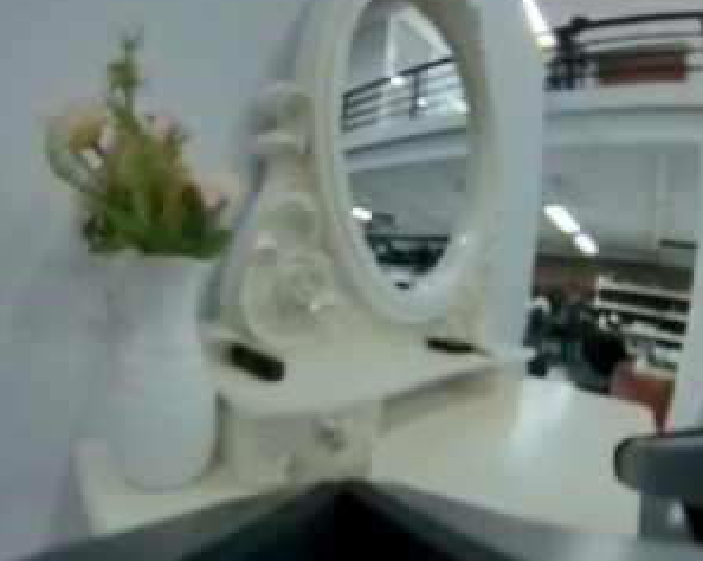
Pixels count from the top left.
Checking: how far is the spot at pixel column 330, row 185 from my camera right now? A rough figure will do. Write numbers in words. Forty-three centimetres
Work out which of the spot at pixel column 306, row 320 and the spot at pixel column 121, row 436 is closer to the camera. The spot at pixel column 121, row 436
Estimate depth: the spot at pixel column 635, row 121. A rough figure will do. Write numbers in words. Two hundred thirty-five centimetres
How much farther than the spot at pixel column 36, row 218 is the spot at pixel column 308, row 190 from the camera? A rough figure will do. Write numbers in words. Seventeen centimetres
What's the range from the camera to the spot at pixel column 592, row 102? A rough figure will do. Write numbers in words. Two hundred fifty centimetres
Estimate, in the real 3D scene, the distance from the spot at pixel column 306, row 320 to the spot at pixel column 635, row 121. A rough figure will do. Write numbers in words. Three hundred twenty-nine centimetres
